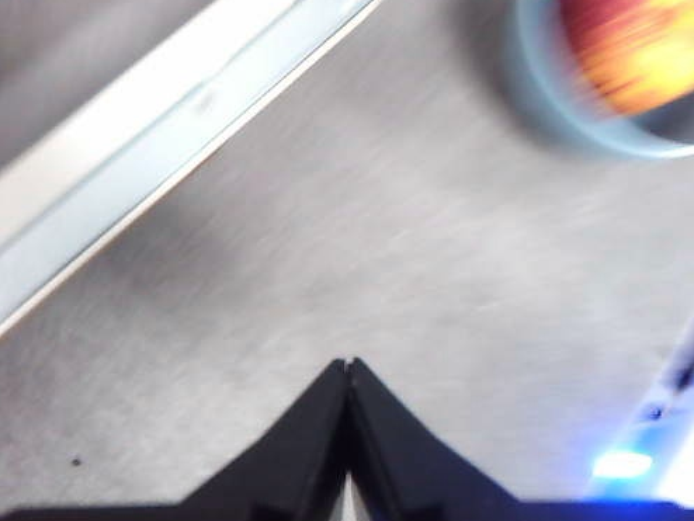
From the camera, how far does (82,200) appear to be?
228 mm

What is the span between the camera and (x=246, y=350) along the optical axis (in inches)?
10.86

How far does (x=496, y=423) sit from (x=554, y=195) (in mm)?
117

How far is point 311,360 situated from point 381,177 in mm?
93

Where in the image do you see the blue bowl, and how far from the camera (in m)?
(547, 82), 0.282 m

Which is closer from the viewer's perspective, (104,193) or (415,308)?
(104,193)

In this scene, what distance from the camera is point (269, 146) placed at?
29.4 centimetres

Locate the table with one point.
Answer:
[420,266]

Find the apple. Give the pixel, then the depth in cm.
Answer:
(648,20), 26.3 cm

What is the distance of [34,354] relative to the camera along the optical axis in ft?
0.84

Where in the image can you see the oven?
[141,181]

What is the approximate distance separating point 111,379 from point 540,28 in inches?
9.33

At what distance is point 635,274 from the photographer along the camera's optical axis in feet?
1.07

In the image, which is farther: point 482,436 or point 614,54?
point 482,436

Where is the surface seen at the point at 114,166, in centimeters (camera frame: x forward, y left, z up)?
(23.3, 8.5, 3.4)

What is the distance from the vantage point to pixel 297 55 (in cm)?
25.3

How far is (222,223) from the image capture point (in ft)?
0.93

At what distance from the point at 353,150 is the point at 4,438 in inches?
7.48

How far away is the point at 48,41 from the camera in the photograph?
279 mm

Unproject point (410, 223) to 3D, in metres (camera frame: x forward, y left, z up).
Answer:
(0.304, -0.031, 0.018)

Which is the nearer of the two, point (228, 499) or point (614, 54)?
point (228, 499)
